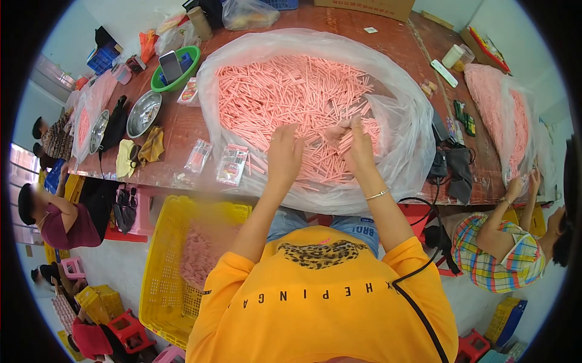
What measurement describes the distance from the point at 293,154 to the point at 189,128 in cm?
38.7

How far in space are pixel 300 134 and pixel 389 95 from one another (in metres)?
0.33

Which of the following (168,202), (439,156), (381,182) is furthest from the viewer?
(168,202)

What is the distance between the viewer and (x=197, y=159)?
0.49 metres

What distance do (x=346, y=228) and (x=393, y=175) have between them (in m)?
0.26

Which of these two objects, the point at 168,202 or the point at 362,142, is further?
the point at 168,202

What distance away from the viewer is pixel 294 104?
1.605 feet

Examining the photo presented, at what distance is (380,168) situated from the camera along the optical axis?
0.43 meters

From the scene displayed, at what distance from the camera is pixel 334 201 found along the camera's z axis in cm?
44.5

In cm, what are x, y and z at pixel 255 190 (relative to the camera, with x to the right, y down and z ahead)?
(-10.3, 2.2, 47.0)

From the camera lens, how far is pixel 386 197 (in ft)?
1.15

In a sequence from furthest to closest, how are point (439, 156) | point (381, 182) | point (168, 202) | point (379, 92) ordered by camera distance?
point (168, 202) → point (379, 92) → point (439, 156) → point (381, 182)

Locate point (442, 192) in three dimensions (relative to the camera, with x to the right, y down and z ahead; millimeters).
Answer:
(450, 33, 439)

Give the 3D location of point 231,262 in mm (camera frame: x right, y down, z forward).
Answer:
(-127, 160, 330)

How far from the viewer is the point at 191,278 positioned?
26.29 inches

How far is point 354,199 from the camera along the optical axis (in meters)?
0.43

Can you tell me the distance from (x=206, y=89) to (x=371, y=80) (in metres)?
0.50

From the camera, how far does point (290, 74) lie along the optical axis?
1.506 ft

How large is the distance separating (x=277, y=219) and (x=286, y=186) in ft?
0.82

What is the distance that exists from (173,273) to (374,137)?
37.72 inches

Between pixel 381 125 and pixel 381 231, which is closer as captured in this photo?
pixel 381 231

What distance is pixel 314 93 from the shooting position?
48.2 centimetres

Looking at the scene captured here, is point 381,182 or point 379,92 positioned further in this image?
point 379,92
